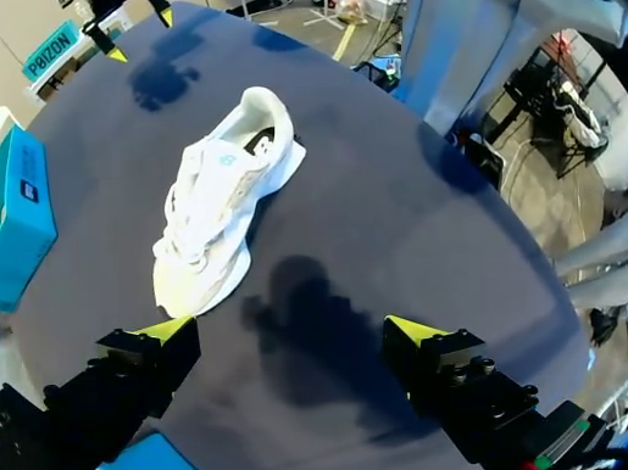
- Range to the surface at (x=148, y=84)? Measure in cm. Tell me briefly.
- It's 40.9 cm away.
- How far is the surface at (x=73, y=224) located from the surface at (x=148, y=84)? Measure in cm. Tell me briefly.
- Estimated: 34.1 cm.
- I want to know how far the surface at (x=484, y=205) is from the camera. Measure in cm. Tell me briefly.
- I'd estimate 34.4 cm.
- What's the distance from my viewpoint to the surface at (x=73, y=224)? Measure in cm. Tell me briefly.
- Estimated at 32.4 cm.
- Work out how far the surface at (x=139, y=317) is from the camera's viewpoint. Measure in cm. Tell me briefly.
- About 29.1 cm.
- Need depth of the surface at (x=111, y=166) from the camera. Measure in cm. Tell me briefly.
- Approximately 35.4 cm.
- How much distance separates the camera from the surface at (x=378, y=188)? Measure in cm. Tell me briefly.
- 34.7 cm.
- Range to the surface at (x=400, y=419)? Measure in cm. Tell me briefly.
- 26.5 cm.
